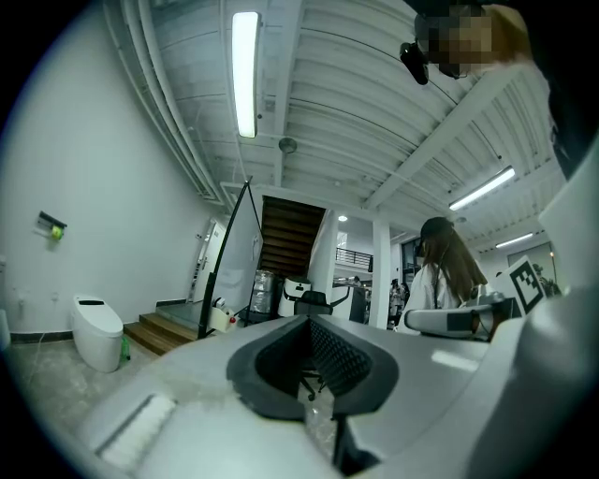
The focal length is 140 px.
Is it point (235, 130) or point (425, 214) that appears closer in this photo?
point (235, 130)

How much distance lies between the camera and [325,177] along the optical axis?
2094mm

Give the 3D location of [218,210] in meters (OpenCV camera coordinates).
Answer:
(-2.218, -0.832, 3.396)

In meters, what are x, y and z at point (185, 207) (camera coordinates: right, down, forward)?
(-2.147, -0.631, 2.145)

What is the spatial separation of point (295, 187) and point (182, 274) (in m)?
2.783

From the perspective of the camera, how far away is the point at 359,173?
1900 millimetres

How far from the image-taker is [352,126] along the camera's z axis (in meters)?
1.265

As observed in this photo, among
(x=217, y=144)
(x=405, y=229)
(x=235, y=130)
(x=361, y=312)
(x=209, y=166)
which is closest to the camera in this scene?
(x=235, y=130)

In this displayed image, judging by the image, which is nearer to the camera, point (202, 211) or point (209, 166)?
point (209, 166)

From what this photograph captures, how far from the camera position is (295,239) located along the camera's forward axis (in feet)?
10.517

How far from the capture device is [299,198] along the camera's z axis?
2.361 metres

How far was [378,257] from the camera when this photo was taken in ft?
7.315

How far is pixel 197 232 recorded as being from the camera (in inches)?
104.70

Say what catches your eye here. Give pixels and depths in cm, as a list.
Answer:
- whiteboard (236, 275): 93.3 cm

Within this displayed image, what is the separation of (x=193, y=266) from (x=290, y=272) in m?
2.363

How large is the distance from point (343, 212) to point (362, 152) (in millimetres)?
1135

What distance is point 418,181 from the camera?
1.695 metres

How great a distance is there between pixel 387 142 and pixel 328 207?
137.0cm
